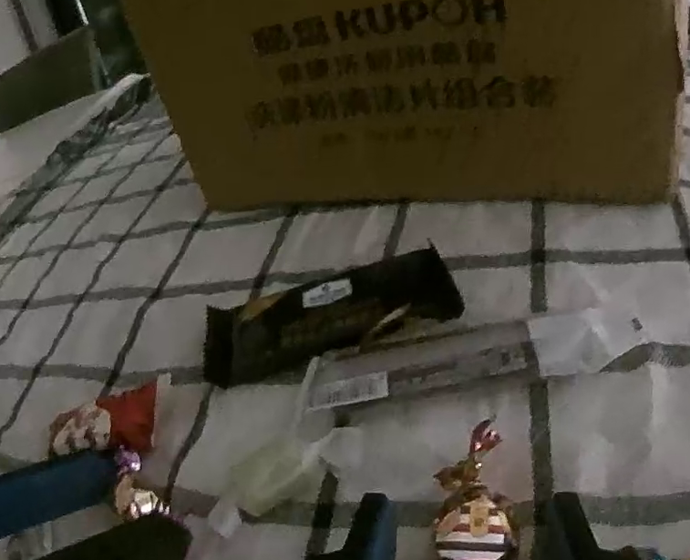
Estimate the true distance between the point at (7,249) and the point at (217,219).
A: 0.46 metres
B: 0.23 metres
C: 0.06 metres
D: 0.12 metres
-> B
Under 0.08 metres from the camera, the point at (98,485)?
A: No
B: Yes
-> A
Between the point at (73,350) and the point at (338,47), what's the distance?
A: 0.34 metres
B: 1.24 metres
C: 0.65 metres
D: 0.18 metres
-> D
What's the straight distance from the point at (393,276) over to the point at (98,485)?
A: 0.02 metres
B: 0.03 metres
C: 0.06 metres
D: 0.12 metres
-> D
How far off is the point at (160,370) from whoever took this picture?
A: 0.22 metres
B: 0.12 metres
C: 0.38 metres
-> A
What is the distance between the camera and the point at (217,219)?
A: 0.63 metres
B: 0.30 metres
-> B
Give me the depth of the point at (338,47).
A: 0.43 metres
B: 0.21 metres
-> B
